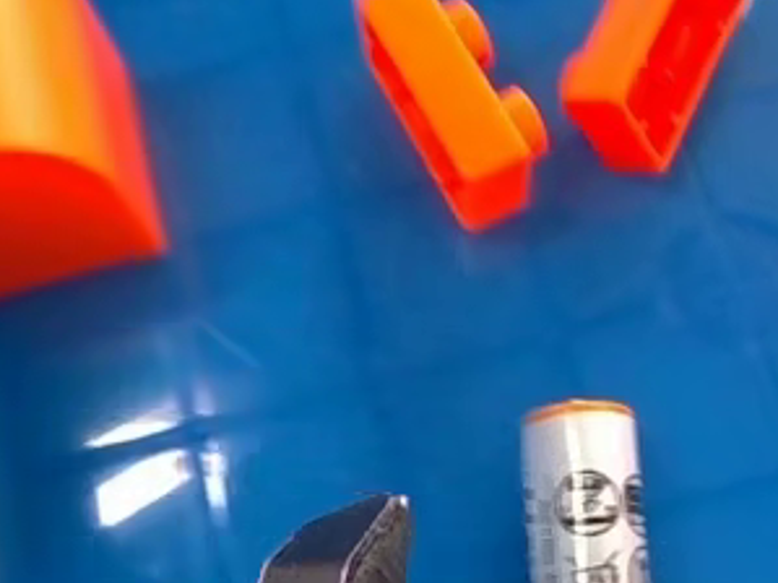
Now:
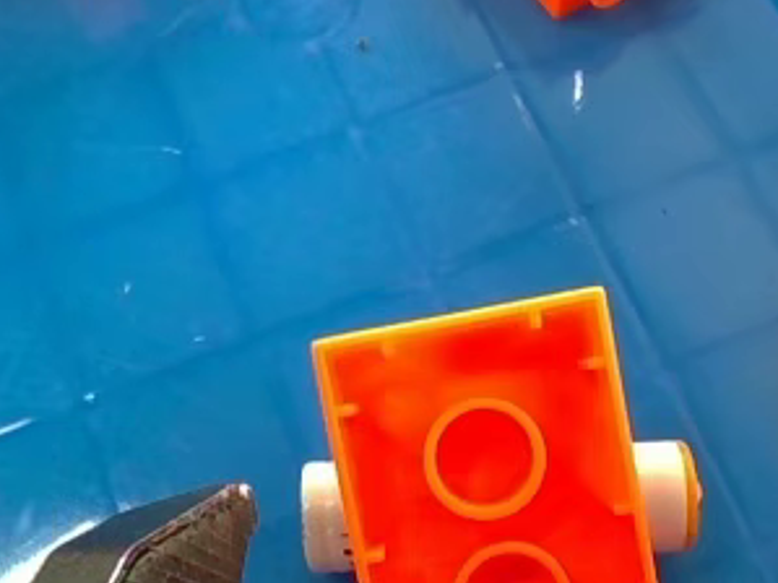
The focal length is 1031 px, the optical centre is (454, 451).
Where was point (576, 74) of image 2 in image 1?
out of view
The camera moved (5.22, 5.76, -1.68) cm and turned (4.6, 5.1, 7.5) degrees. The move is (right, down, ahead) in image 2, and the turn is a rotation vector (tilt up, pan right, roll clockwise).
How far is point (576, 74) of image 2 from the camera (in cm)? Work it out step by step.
Match in image 1: out of view, so can't triangulate
Depth by eye ≈ 15.9 cm
